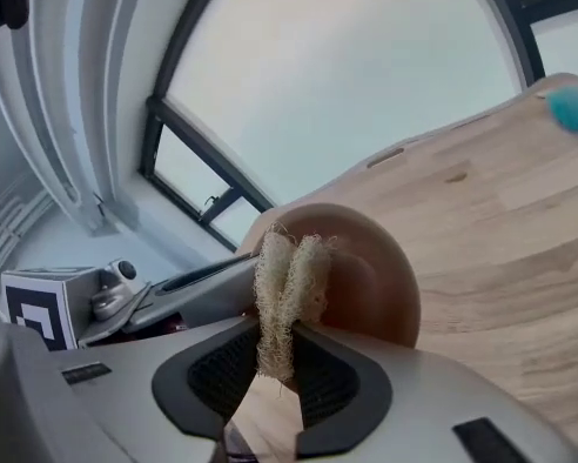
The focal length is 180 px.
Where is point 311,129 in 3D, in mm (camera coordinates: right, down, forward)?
(117, -499, 798)

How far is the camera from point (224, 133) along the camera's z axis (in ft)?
3.100

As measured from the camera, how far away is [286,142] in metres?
0.892

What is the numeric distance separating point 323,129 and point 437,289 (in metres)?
0.820

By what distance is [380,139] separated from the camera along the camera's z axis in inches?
28.68

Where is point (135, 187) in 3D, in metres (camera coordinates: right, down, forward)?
(-1.433, -0.410, 1.303)

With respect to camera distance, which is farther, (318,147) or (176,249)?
(176,249)

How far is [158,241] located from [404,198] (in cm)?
217.2

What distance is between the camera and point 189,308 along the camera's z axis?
83 millimetres

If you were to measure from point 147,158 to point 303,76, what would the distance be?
1396mm

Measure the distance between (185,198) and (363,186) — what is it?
1.671 metres

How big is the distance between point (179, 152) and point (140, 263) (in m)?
1.425

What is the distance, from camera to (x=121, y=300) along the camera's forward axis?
0.078 metres

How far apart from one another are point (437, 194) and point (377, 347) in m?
0.332

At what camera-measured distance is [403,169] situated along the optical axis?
377mm

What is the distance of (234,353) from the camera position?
0.247ft

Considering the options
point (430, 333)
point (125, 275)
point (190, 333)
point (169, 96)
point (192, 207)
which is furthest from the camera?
point (192, 207)

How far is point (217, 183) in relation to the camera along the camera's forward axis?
1270mm

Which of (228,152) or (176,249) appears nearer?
(228,152)

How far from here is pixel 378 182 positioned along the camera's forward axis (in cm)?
41.6

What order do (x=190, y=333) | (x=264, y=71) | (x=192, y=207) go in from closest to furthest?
(x=190, y=333) → (x=264, y=71) → (x=192, y=207)

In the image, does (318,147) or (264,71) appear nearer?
(264,71)

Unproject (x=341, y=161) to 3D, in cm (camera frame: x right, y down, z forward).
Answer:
(27.8, -36.7, 88.3)
